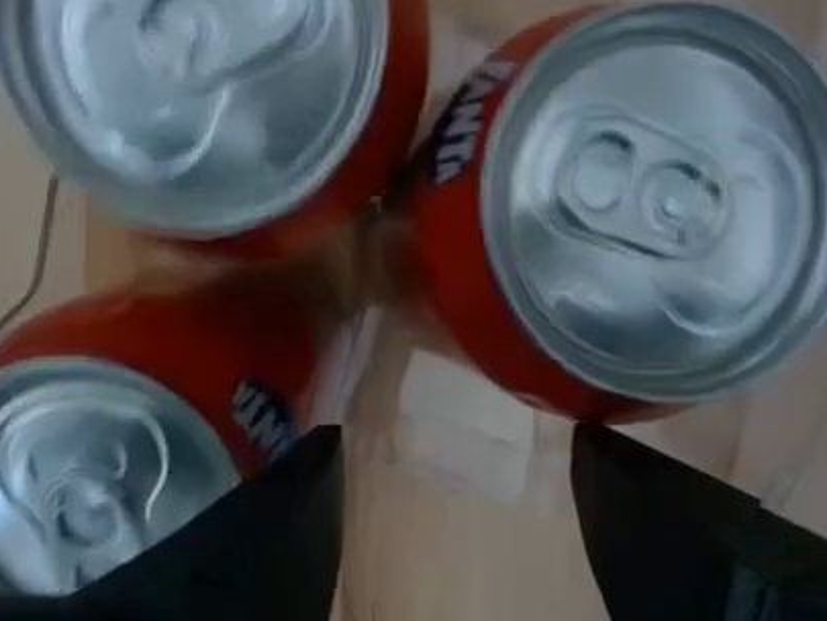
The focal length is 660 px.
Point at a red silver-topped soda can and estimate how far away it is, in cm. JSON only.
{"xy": [634, 201], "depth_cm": 8.8}
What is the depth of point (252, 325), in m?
0.14
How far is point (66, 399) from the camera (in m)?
0.10
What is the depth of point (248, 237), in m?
0.10
